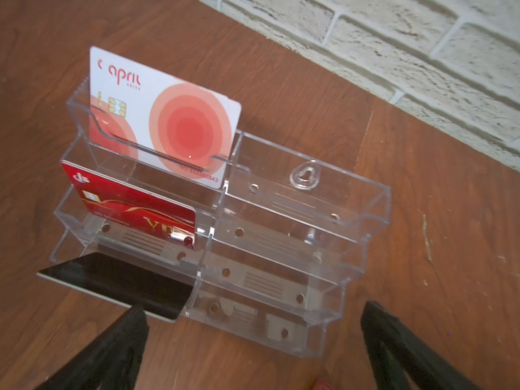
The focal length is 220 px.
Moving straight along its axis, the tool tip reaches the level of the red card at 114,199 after 0.07m.
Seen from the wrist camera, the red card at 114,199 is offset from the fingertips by 0.09m to the left.
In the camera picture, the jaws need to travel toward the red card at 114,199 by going up.
